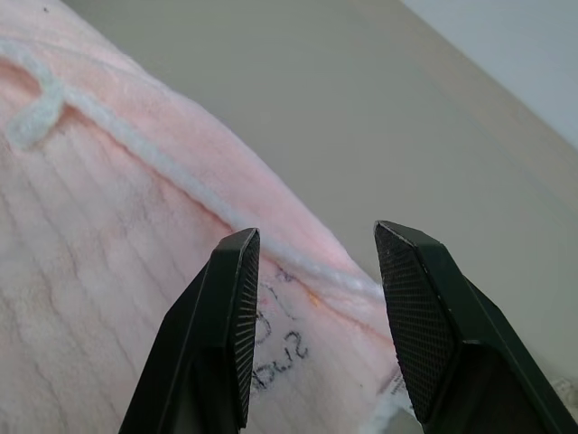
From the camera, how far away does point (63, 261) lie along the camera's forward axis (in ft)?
0.472

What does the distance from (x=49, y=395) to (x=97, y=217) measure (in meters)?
0.075

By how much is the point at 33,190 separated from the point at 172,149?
0.067 metres

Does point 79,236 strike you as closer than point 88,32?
Yes

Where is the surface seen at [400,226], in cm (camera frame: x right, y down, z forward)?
(3.1, 0.3, 9.5)

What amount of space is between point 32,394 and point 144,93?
0.524 feet

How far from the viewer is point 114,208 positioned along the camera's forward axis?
168 millimetres

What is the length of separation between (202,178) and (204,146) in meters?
0.023

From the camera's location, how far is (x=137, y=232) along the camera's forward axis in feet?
0.538

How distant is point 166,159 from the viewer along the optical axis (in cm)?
18.7

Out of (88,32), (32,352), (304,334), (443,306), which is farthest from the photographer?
(88,32)

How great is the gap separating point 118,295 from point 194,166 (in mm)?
80

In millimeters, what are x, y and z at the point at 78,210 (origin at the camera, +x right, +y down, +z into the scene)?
(-94, -3, 161)

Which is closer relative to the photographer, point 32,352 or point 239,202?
point 32,352

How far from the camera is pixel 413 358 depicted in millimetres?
77

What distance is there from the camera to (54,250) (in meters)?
0.145

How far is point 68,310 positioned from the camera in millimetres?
133

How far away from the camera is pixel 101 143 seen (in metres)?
0.186

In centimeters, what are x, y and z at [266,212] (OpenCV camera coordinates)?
(-1.0, -0.2, 19.8)

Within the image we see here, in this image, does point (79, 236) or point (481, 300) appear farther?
point (79, 236)

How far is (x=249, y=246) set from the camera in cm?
8.9

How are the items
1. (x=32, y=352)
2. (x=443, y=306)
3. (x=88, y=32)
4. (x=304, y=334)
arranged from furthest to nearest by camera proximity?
(x=88, y=32)
(x=304, y=334)
(x=32, y=352)
(x=443, y=306)

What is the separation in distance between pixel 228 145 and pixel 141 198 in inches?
2.47
